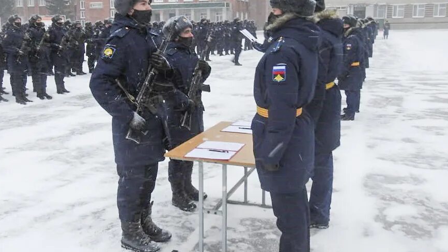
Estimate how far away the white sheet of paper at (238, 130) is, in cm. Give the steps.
Edge pixels: (223, 128), (252, 131)
True span ≈ 28.0 cm
Span in the image = sqrt((252 - 223)^2 + (131 - 128)^2) = 29 px
Focal length ≈ 420 px
Distance = focal length * true span / span in the image = 420 * 28.0 / 29 = 405.5 cm
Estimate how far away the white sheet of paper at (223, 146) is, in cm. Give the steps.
Edge pixels: (198, 144), (241, 147)
True span ≈ 35.8 cm
Span in the image = sqrt((241 - 198)^2 + (147 - 144)^2) = 43 px
Distance = focal length * true span / span in the image = 420 * 35.8 / 43 = 349.7 cm
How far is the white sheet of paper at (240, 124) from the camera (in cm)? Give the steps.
Edge pixels: (231, 124), (250, 125)
True span ≈ 19.7 cm
Span in the image = sqrt((250 - 231)^2 + (125 - 124)^2) = 19 px
Distance = focal length * true span / span in the image = 420 * 19.7 / 19 = 435.5 cm
